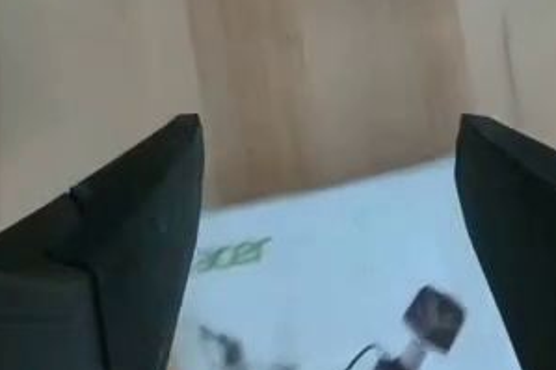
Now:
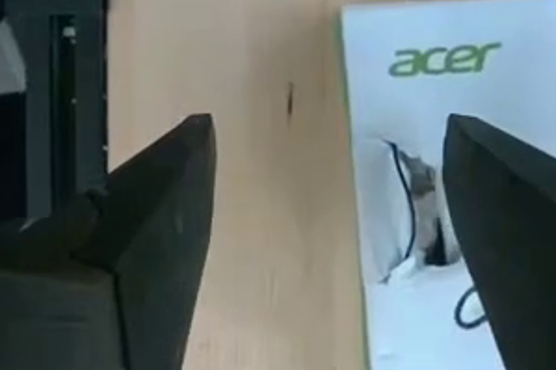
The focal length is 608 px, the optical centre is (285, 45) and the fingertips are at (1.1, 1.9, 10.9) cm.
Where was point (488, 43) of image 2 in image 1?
[262, 238]
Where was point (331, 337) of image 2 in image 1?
out of view
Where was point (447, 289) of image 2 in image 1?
out of view
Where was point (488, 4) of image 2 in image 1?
[260, 209]
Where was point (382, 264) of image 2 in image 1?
out of view
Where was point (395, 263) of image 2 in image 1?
out of view
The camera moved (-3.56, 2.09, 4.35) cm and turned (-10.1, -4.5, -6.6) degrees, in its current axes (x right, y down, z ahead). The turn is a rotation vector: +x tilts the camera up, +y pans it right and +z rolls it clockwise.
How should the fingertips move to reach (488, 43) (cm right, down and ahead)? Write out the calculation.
Match in image 1: (262, 238)
Lens distortion: small
Without the rotation = (262, 238) rotated by (10.1, 4.5, 6.6) degrees = (295, 124)
Parallax in x = 295 - 488 = -193 px
Pixels from centre = 295 - 285 = 10 px
Depth = (focal length * move right - pixels from centre * move ahead) / parallax = (608 * (-3.56) - 10 * 4.35) / (-193) = (-2164.48 - 43.5) / (-193) = -2207.98 / (-193) = 11.4 cm
Right of the camera = (x - centre x) * depth / focal length = (488 - 285) * 11.4 / 608 = 3.8 cm
Down from the camera = (y - centre y) * depth / focal length = (43 - 45) * 11.4 / 608 = 0.0 cm
From the fingertips = (right, down, depth) - fingertips = (3.8, 0.0, 11.4) - (1.1, 1.9, 10.9) = (2.7, -1.9, 0.5) cm
If I closed now, would that point be between the fingertips? maybe
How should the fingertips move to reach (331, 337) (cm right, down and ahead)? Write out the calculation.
Match in image 1: out of view, so can't triangulate
Depth by eye ≈ 13.6 cm
Right of the camera = (x - centre x) * depth / focal length = (331 - 285) * 13.6 / 608 = 1.0 cm
Down from the camera = (y - centre y) * depth / focal length = (337 - 45) * 13.6 / 608 = 6.5 cm
From the fingertips = (right, down, depth) - fingertips = (1.0, 6.5, 13.6) - (1.1, 1.9, 10.9) = (-0.1, 4.6, 2.7) cm
If I closed now, would that point be between the fingertips? no
